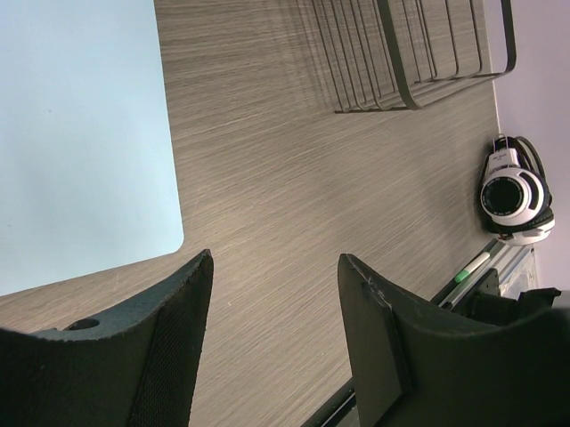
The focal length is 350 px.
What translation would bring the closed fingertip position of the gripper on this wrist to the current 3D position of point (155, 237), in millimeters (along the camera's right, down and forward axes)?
(-97, -2, 120)

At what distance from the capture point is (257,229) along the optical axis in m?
0.342

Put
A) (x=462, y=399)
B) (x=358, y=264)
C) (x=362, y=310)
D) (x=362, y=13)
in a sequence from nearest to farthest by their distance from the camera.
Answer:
(x=462, y=399) < (x=362, y=310) < (x=358, y=264) < (x=362, y=13)

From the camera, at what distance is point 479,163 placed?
0.627 metres

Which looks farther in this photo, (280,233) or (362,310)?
(280,233)

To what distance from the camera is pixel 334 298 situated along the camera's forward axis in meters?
0.411

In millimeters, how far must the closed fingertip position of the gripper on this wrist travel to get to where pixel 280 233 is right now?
210

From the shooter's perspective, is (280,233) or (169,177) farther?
(280,233)

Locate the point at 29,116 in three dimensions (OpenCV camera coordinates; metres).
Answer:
(-0.160, -0.062, 0.215)

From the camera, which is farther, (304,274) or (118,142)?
(304,274)

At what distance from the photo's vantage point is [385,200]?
463 millimetres

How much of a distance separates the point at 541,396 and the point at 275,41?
0.368m

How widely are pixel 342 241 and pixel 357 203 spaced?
0.172 feet

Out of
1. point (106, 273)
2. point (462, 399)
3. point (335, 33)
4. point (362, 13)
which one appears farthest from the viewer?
point (362, 13)

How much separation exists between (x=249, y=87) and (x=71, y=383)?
0.316 meters

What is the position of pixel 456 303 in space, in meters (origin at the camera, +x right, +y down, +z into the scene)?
(0.284, 0.147, 0.578)

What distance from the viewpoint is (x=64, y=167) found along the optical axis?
9.02 inches

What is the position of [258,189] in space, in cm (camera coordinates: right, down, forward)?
(-2.6, -2.5, 34.2)

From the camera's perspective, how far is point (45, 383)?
0.047m

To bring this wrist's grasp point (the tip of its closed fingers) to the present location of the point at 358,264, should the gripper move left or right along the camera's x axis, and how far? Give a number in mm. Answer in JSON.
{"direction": "right", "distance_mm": 30}

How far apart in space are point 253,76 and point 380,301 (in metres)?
0.293

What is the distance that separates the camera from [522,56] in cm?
67.6

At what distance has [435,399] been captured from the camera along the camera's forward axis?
0.063m

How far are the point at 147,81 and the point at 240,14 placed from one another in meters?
0.127

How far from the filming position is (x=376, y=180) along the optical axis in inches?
17.73

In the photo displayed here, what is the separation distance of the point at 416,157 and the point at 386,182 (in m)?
0.080

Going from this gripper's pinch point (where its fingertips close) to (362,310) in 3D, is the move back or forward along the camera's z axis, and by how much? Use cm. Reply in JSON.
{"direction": "back", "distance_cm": 4.3}
